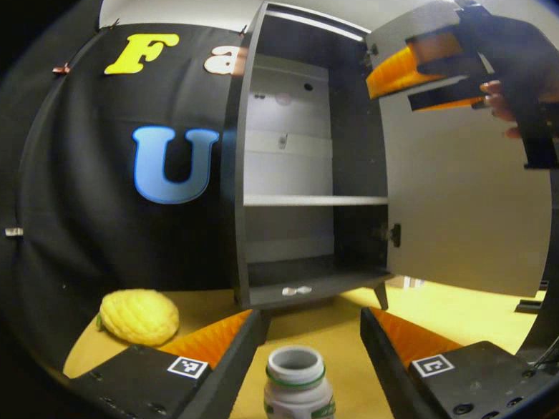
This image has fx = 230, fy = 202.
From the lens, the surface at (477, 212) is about 11 in away.
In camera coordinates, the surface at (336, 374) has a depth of 11 in.
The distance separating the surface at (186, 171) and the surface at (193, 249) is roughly 12 in.
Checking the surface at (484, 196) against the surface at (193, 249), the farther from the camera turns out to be the surface at (193, 249).
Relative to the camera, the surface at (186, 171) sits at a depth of 29 in.
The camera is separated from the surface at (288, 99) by 27 in.
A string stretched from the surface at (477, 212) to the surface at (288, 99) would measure 27 in.
